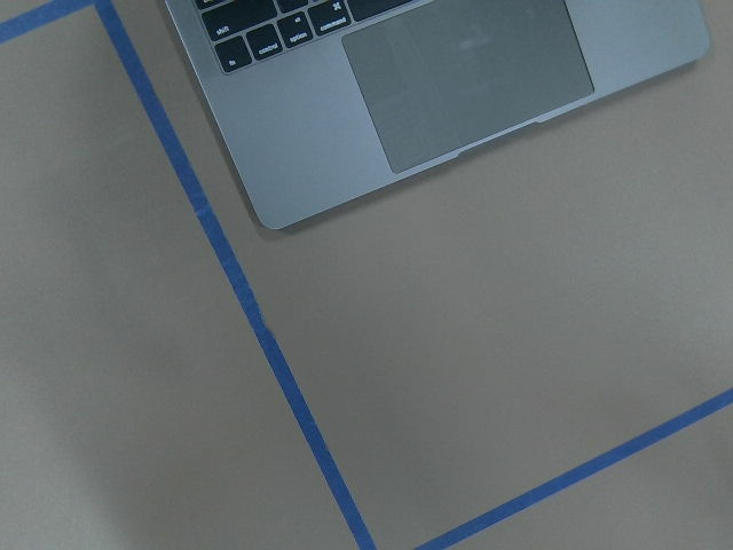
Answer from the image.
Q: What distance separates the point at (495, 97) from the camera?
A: 32.5 centimetres
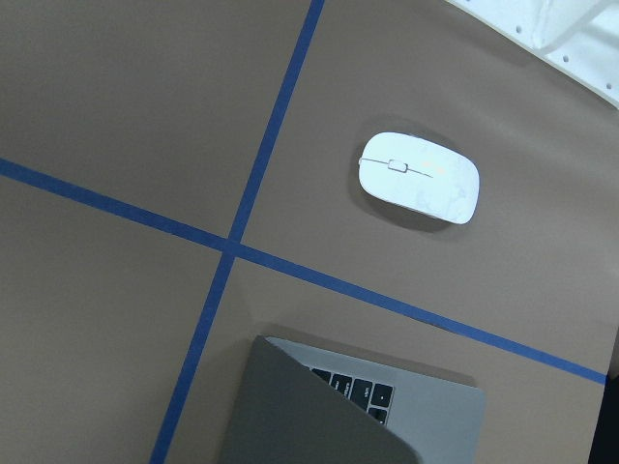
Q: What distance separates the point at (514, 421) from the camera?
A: 40.6 centimetres
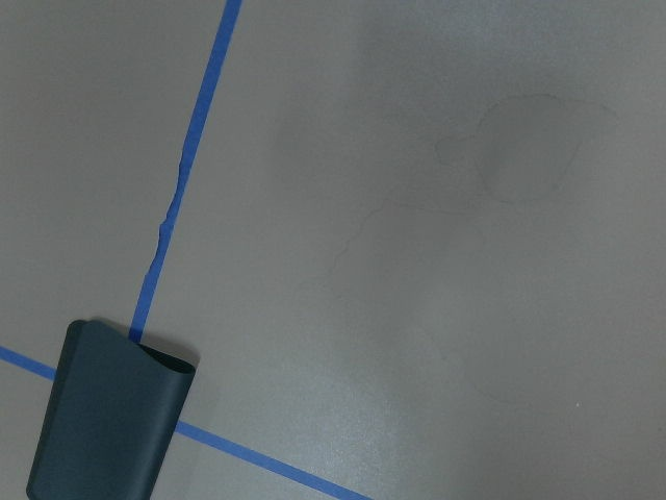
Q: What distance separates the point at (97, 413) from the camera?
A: 35.7 centimetres
